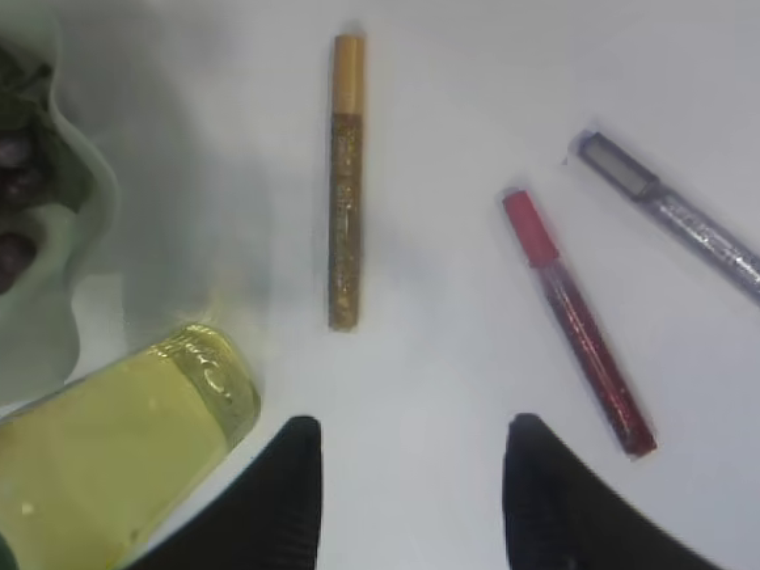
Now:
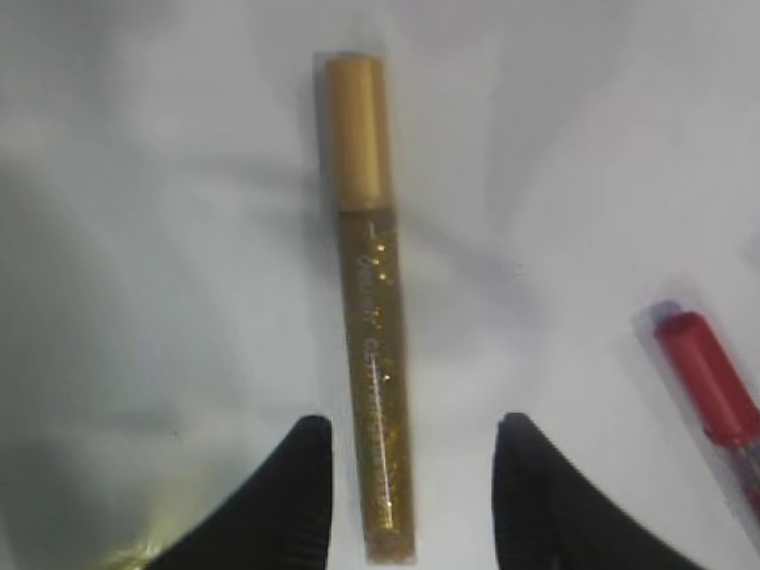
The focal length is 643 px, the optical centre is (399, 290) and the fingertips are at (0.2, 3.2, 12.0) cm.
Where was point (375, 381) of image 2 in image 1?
[342, 209]
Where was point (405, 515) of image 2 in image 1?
[353, 300]
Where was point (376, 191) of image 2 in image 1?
[352, 104]
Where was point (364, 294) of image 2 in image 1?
[340, 158]
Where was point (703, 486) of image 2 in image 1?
[530, 301]
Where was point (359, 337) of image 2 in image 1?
[335, 183]
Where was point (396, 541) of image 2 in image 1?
[346, 314]
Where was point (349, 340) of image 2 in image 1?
[330, 185]
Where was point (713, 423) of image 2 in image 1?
[529, 253]
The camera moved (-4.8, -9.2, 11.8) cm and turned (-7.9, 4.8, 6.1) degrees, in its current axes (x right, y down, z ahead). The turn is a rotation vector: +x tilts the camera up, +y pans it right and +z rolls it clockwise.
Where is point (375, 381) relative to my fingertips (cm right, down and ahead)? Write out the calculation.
In image 1: (342, 209)
Lens distortion: small
Without the rotation = (342, 209) rotated by (7.9, -4.8, -6.1) degrees = (271, 125)
Disparity in y = 125 − 381 = -256 px
Pixels from centre = 125 − 290 = -165 px
Depth = (focal length × move down − pixels from centre × move ahead) ÷ disparity = (643 × (-9.2) − (-165) × 11.8) ÷ (-256) = (-5915.6 − (-1947)) ÷ (-256) = -3968.6 ÷ (-256) = 15.5 cm
Right of the camera = (x − centre x) × depth ÷ focal length = (375 − 399) × 15.5 ÷ 643 = -0.6 cm
Down from the camera = (y − centre y) × depth ÷ focal length = (381 − 290) × 15.5 ÷ 643 = 2.2 cm
Offset = (right, down, depth) − fingertips = (-0.6, 2.2, 15.5) − (0.2, 3.2, 12.0) = (-0.8, -1.0, 3.5) cm
Is that point where the fingertips would close? no
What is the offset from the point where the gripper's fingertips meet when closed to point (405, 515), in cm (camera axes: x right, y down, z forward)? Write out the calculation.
In image 1: (353, 300)
Lens distortion: small
Without the rotation = (353, 300) rotated by (7.9, -4.8, -6.1) degrees = (294, 219)
Disparity in y = 219 − 515 = -296 px
Pixels from centre = 219 − 290 = -71 px
Depth = (focal length × move down − pixels from centre × move ahead) ÷ disparity = (643 × (-9.2) − (-71) × 11.8) ÷ (-296) = (-5915.6 − (-837.8)) ÷ (-296) = -5077.8 ÷ (-296) = 17.2 cm
Right of the camera = (x − centre x) × depth ÷ focal length = (405 − 399) × 17.2 ÷ 643 = 0.2 cm
Down from the camera = (y − centre y) × depth ÷ focal length = (515 − 290) × 17.2 ÷ 643 = 6.0 cm
Offset = (right, down, depth) − fingertips = (0.2, 6.0, 17.2) − (0.2, 3.2, 12.0) = (0.0, 2.8, 5.2) cm
Is that point where the fingertips would close? no
